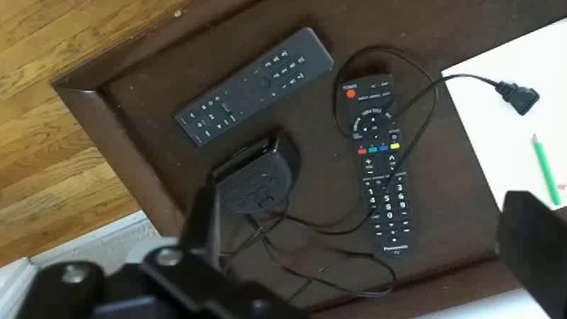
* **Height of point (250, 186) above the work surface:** 4.0 cm
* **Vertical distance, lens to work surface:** 49.3 cm
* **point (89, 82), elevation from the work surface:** 1.6 cm
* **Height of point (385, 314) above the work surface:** 2.1 cm
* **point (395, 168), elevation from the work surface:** 2.7 cm
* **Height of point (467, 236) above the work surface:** 0.0 cm
